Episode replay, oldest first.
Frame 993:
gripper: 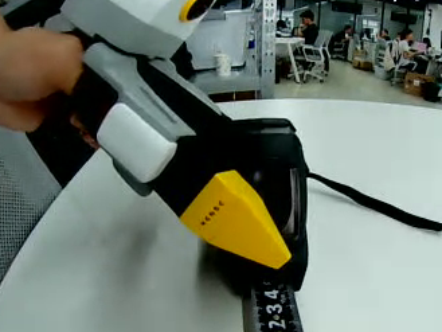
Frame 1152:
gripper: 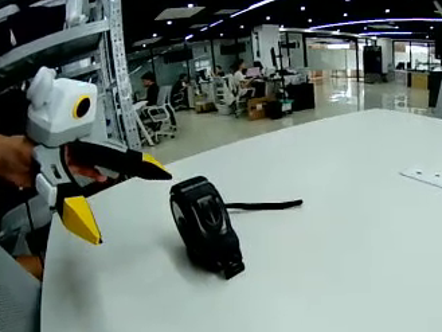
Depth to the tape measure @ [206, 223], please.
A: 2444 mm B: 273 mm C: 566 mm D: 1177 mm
B: 273 mm
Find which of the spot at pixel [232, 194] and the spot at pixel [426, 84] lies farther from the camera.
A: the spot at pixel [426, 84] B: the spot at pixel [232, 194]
A: the spot at pixel [426, 84]
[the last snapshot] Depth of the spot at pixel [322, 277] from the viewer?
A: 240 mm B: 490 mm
A: 240 mm
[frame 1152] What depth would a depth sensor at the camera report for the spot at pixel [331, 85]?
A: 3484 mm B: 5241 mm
B: 5241 mm
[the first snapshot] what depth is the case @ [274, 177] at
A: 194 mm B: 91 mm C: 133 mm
C: 133 mm
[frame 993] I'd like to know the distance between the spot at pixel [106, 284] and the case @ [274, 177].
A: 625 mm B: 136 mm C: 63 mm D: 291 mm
B: 136 mm
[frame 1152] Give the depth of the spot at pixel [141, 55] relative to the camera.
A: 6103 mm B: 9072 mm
A: 6103 mm
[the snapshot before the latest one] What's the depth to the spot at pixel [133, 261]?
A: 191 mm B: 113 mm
A: 191 mm
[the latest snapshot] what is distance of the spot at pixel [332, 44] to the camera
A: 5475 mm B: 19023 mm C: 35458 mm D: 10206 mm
A: 5475 mm
